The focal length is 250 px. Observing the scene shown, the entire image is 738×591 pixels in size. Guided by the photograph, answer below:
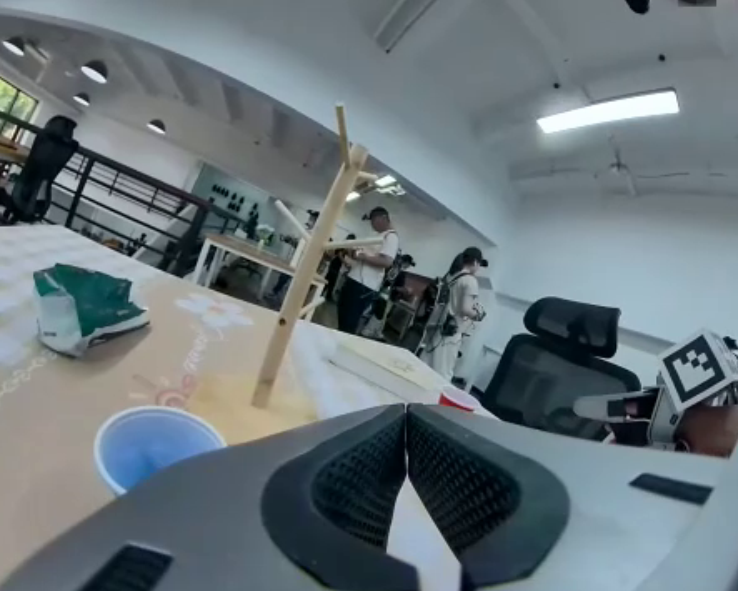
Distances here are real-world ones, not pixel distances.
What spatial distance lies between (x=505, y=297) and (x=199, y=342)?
12.734 ft

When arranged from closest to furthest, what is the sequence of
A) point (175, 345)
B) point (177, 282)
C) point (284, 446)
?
point (284, 446), point (175, 345), point (177, 282)

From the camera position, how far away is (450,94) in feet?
8.664

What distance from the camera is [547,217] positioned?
3.156m

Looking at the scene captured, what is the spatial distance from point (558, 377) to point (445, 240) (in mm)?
4166

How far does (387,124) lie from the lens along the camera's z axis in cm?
259.1

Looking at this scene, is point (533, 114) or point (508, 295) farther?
point (508, 295)

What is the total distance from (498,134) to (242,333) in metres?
3.639

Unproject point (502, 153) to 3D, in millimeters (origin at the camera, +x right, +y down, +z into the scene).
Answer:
(1993, -2178, 3195)

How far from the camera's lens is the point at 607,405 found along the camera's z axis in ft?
0.677

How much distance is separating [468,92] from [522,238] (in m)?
2.284

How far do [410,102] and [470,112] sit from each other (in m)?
0.924

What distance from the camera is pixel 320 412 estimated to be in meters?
0.353

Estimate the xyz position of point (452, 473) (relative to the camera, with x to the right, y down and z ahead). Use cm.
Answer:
(2.7, 6.2, 7.4)

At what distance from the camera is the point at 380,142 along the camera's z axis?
8.636 ft

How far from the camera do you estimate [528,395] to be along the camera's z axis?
78.2cm

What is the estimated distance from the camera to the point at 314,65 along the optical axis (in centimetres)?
212.7

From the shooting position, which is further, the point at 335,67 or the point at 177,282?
the point at 335,67

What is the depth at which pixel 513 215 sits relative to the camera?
358.9 centimetres

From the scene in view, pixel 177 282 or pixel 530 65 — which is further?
pixel 530 65

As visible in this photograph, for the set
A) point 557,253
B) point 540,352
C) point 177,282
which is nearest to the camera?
point 177,282

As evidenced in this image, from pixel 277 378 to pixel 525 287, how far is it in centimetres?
368.9

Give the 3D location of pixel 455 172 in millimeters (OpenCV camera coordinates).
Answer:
(1141, -1673, 3050)
